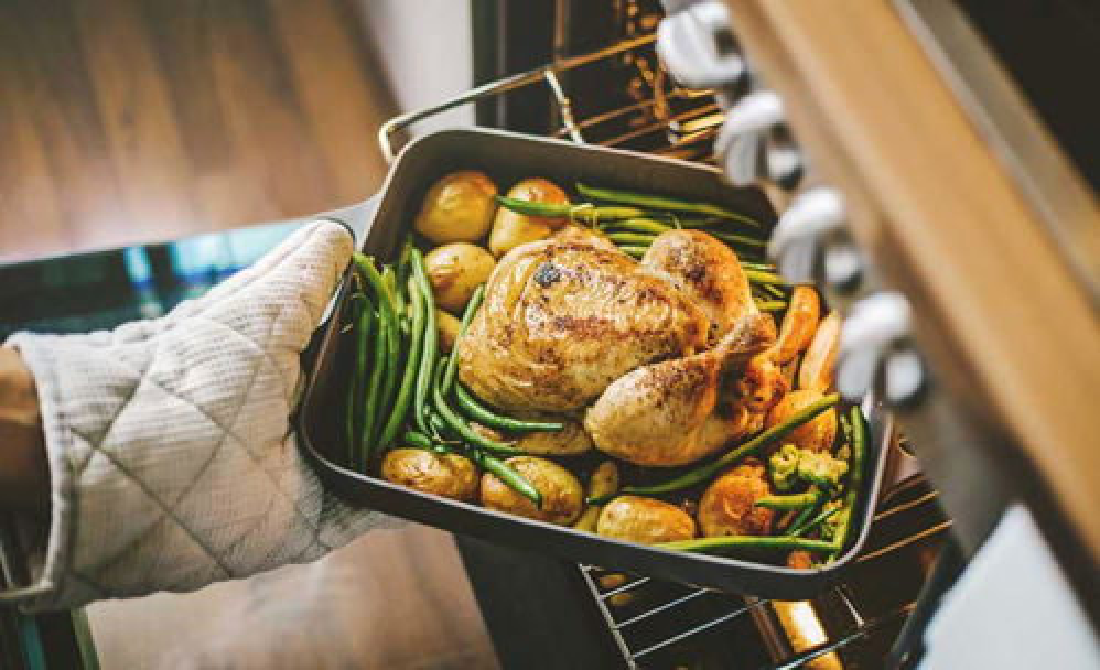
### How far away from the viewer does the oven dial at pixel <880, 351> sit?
43.7 cm

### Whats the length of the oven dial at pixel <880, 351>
4.3 cm

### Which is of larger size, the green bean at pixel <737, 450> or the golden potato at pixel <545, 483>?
the green bean

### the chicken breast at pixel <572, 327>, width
9.6 cm

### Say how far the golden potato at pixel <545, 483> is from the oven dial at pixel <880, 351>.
26.7 cm

